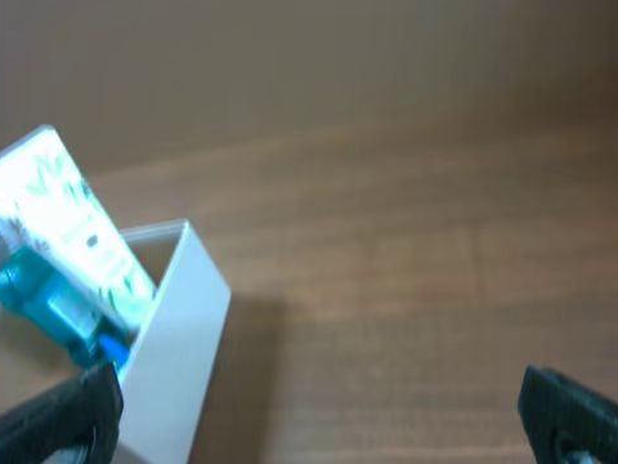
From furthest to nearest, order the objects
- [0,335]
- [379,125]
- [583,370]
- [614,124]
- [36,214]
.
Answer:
[379,125] → [614,124] → [0,335] → [36,214] → [583,370]

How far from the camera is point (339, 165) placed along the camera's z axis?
57.7cm

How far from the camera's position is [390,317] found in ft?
1.210

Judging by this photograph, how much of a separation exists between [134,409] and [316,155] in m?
0.428

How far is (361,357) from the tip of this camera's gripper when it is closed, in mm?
265

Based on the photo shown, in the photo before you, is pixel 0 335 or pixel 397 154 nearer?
pixel 0 335

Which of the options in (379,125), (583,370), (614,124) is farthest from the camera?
(379,125)

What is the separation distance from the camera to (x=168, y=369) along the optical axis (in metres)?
0.314

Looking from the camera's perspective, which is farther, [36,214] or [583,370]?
[36,214]

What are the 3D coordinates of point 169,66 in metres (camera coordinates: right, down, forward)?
(-0.204, -0.243, 0.622)

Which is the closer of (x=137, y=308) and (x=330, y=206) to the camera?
(x=137, y=308)

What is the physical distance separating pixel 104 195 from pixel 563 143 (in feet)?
2.223

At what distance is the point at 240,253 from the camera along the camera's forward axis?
494 millimetres

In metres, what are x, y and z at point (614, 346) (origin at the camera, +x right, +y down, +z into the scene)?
(0.225, 0.084, 0.294)

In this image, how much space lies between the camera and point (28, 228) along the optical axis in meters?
0.318

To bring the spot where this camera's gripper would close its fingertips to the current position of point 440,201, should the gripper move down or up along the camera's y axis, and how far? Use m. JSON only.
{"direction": "up", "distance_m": 0.069}

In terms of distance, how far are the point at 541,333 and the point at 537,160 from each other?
0.238m

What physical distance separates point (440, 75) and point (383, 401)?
1.577 ft

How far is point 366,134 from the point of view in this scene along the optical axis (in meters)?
0.618

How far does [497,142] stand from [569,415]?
1.659 ft

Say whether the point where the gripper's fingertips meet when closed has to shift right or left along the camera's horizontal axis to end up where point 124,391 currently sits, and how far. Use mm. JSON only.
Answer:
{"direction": "left", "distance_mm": 120}

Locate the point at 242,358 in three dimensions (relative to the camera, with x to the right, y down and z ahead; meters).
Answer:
(-0.059, 0.115, 0.381)

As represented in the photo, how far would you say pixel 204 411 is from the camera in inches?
13.90

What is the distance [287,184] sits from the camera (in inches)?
22.66

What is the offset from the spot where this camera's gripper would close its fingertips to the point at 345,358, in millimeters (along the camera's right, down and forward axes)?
(27, 73, 257)

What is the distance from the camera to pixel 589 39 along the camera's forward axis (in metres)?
0.552

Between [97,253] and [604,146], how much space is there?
0.537m
